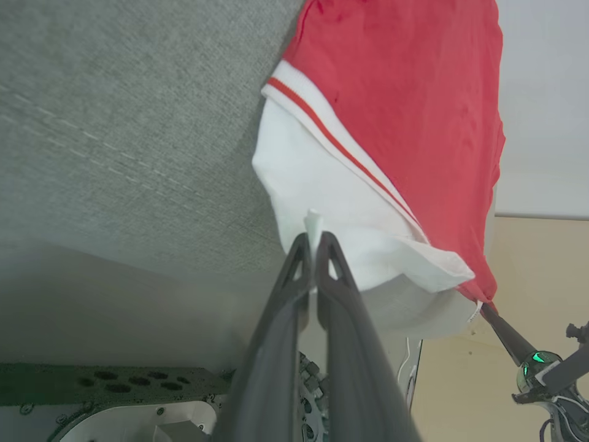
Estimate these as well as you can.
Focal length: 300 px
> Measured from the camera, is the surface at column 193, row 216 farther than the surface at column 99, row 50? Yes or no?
yes
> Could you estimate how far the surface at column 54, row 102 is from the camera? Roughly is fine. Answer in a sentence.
Seen from the camera, the surface at column 54, row 102 lies at a depth of 10 centimetres.
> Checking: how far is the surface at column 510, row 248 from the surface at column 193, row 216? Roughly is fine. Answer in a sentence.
The distance from the surface at column 510, row 248 to the surface at column 193, row 216 is 149 centimetres.
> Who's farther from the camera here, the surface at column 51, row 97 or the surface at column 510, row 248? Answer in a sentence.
Of the surface at column 51, row 97 and the surface at column 510, row 248, the camera is farther from the surface at column 510, row 248.
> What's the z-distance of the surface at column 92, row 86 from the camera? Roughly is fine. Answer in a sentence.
The surface at column 92, row 86 sits 11 centimetres from the camera.
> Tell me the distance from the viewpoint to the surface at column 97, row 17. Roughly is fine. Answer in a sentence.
Measured from the camera, the surface at column 97, row 17 is 10 centimetres away.
